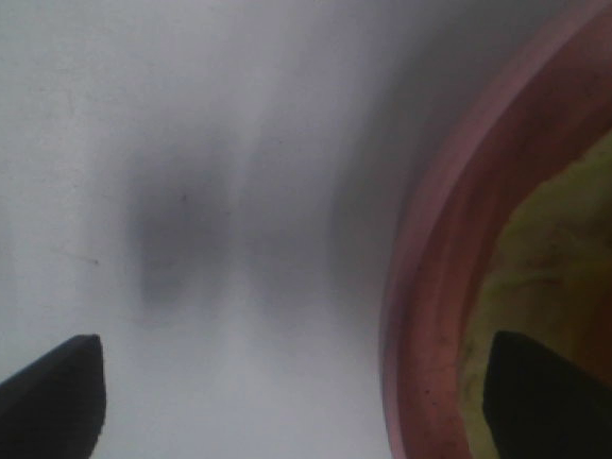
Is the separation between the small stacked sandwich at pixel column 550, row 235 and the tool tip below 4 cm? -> no
